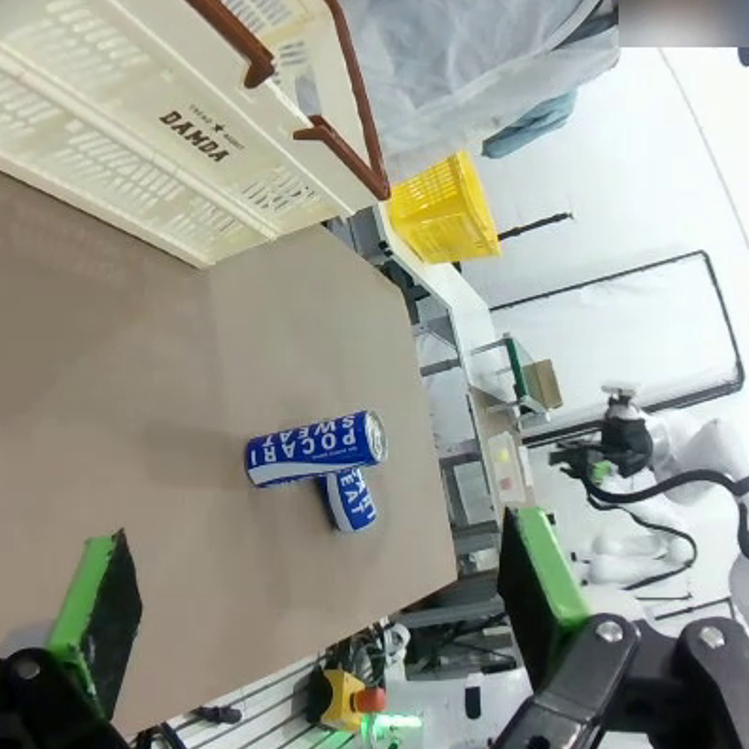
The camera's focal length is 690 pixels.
In a right-to-left scan of the image, is the basket near 108,42 met after or before the midpoint?
After.
If every pixel's y were replaced by height minus y, which side would the basket near 108,42 land on, right or left?
Left.
